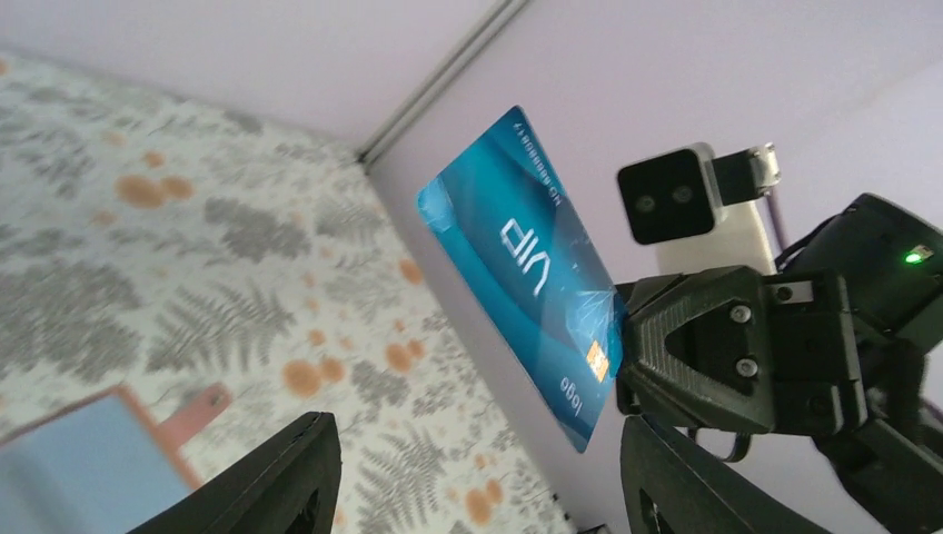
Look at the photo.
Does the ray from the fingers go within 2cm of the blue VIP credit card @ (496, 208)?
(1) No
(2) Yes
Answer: (1) No
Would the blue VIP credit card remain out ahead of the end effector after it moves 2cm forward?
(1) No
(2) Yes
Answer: (2) Yes
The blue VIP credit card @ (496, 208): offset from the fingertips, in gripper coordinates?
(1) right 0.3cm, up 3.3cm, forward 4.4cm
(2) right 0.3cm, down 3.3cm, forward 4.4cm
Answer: (1) right 0.3cm, up 3.3cm, forward 4.4cm
